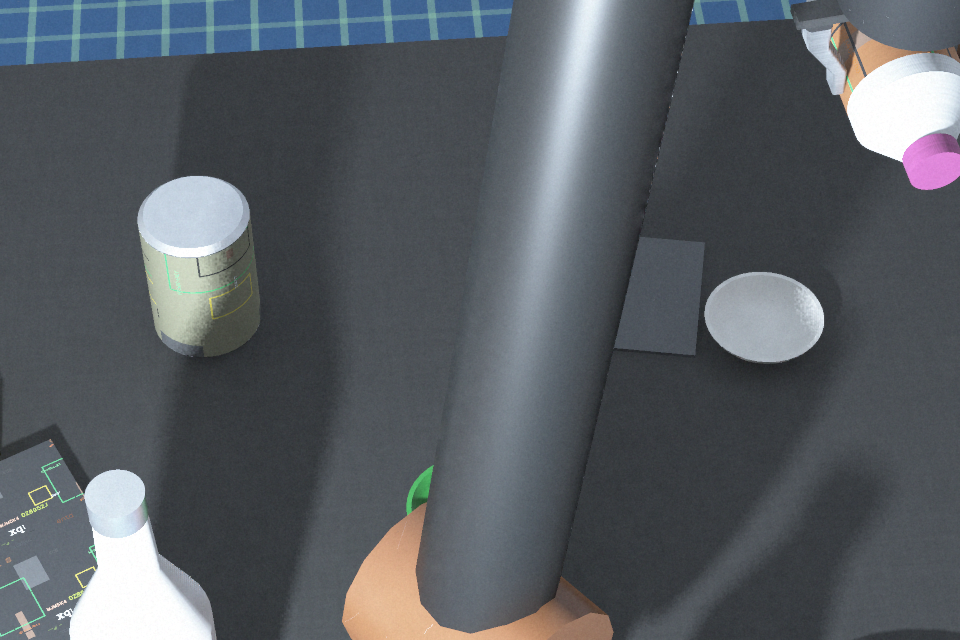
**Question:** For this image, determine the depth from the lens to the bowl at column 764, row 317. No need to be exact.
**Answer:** Maybe 1.6 metres.

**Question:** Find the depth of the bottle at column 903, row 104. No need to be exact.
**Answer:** The camera is 1.2 metres from the bottle at column 903, row 104.

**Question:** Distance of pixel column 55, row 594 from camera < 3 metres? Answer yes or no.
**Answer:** yes

